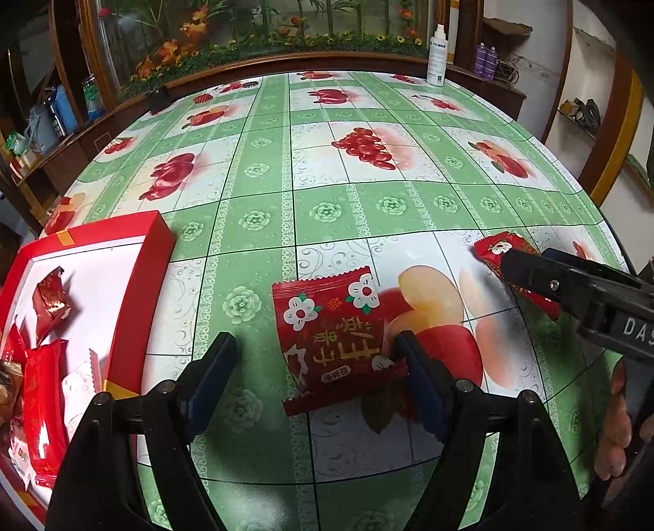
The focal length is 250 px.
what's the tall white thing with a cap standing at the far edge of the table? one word Bottle
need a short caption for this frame A gripper reaches toward a red snack packet on a table with a green and white fruit-print cover.
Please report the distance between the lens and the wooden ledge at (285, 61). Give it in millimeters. Around 876 mm.
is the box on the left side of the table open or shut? It's open.
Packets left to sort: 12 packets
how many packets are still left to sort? There are 12 packets left to sort.
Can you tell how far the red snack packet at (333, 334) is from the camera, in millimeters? Around 112 mm.
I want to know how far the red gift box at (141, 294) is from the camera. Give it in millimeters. Around 122 mm.
